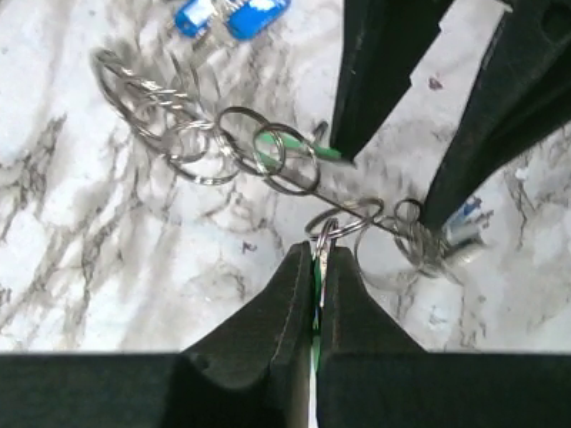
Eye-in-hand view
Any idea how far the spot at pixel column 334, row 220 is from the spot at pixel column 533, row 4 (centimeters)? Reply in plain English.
The vector from the spot at pixel column 334, row 220 to the spot at pixel column 533, row 4 has a length of 21.7 cm.

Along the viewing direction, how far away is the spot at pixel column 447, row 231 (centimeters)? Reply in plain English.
The camera is separated from the spot at pixel column 447, row 231 by 31.4 cm.

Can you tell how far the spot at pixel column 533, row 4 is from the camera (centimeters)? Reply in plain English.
From the viewpoint of this photo, the spot at pixel column 533, row 4 is 12.1 cm away.

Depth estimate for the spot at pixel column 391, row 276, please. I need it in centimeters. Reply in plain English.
The estimated depth of the spot at pixel column 391, row 276 from the camera is 31.8 cm.

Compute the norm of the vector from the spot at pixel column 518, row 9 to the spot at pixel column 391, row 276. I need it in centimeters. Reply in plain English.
The Euclidean distance from the spot at pixel column 518, row 9 to the spot at pixel column 391, row 276 measures 21.1 cm.

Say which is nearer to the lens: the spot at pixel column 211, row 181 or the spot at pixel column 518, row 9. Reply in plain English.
Comparing how far the spot at pixel column 211, row 181 and the spot at pixel column 518, row 9 are from the camera, the nearer is the spot at pixel column 518, row 9.

